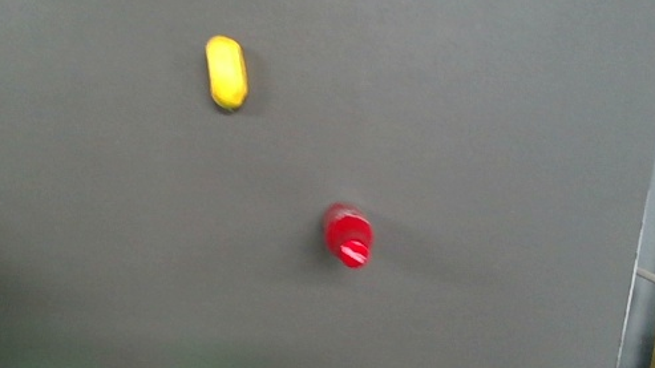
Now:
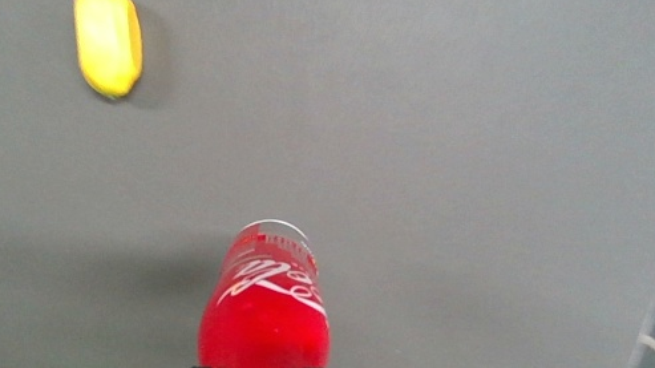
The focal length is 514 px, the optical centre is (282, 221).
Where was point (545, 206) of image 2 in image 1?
[544, 153]
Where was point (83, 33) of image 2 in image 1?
[213, 69]
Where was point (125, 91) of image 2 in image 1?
[240, 104]
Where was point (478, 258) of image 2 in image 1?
[499, 197]
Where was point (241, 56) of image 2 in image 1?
[313, 72]
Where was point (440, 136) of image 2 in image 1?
[458, 111]
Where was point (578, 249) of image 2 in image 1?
[576, 183]
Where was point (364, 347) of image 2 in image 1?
[422, 273]
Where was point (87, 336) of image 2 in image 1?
[220, 282]
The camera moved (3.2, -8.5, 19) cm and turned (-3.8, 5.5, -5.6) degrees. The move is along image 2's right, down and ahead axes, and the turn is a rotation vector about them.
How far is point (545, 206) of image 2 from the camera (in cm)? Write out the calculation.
In image 1: (544, 153)
Lens distortion: small
Corrected for the turn = (544, 153) rotated by (3.8, -5.5, 5.6) degrees = (493, 144)
Shift in y = 144 − 206 = -62 px
Pixels from centre = 144 − 221 = -77 px
Depth = (focal length × move down − pixels from centre × move ahead) ÷ shift = (514 × (-8.5) − (-77) × 19) ÷ (-62) = (-4369 − (-1463)) ÷ (-62) = -2906 ÷ (-62) = 46.9 cm
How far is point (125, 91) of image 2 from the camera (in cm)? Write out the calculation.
In image 1: (240, 104)
Lens distortion: small
Corrected for the turn = (240, 104) rotated by (3.8, -5.5, 5.6) degrees = (202, 60)
Shift in x = 202 − 125 = 77 px
Pixels from centre = 202 − 282 = -80 px
Depth = (focal length × move right − pixels from centre × move ahead) ÷ shift = (514 × 3.2 − (-80) × 19) ÷ 77 = (1644.8 − (-1520)) ÷ 77 = 3164.8 ÷ 77 = 41.1 cm
